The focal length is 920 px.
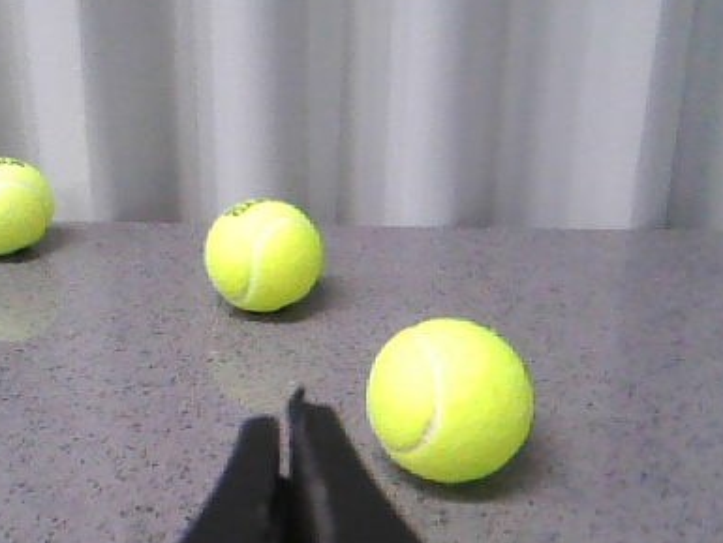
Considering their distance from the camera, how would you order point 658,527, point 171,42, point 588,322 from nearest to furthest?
1. point 658,527
2. point 588,322
3. point 171,42

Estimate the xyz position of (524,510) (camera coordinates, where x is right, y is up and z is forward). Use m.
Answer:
(0.064, -0.094, 0.380)

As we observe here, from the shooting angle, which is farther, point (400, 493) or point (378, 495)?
point (400, 493)

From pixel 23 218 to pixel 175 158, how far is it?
0.15m

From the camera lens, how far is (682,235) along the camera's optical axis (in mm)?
681

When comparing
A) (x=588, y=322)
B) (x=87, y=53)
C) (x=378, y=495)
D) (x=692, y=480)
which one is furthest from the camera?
(x=87, y=53)

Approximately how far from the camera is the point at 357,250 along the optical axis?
2.101ft

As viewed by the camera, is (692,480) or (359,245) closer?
(692,480)

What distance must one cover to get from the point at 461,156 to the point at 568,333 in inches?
7.77

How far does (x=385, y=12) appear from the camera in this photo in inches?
25.44

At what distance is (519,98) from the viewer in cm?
68.6

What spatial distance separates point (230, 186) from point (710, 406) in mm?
370

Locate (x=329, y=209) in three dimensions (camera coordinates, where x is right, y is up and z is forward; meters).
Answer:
(-0.025, 0.048, 0.717)

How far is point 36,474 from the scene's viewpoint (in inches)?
15.24

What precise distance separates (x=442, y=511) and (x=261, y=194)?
0.36 m

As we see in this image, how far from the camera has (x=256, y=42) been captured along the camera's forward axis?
63.9 centimetres

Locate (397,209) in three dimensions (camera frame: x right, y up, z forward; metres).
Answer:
(0.027, 0.047, 0.698)

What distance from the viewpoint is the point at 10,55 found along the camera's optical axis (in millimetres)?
655

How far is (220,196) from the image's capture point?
2.284ft

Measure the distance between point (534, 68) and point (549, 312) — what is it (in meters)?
0.21

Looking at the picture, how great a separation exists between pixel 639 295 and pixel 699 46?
21.0 centimetres

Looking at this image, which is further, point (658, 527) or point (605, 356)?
point (605, 356)

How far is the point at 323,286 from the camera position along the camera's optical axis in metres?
0.58
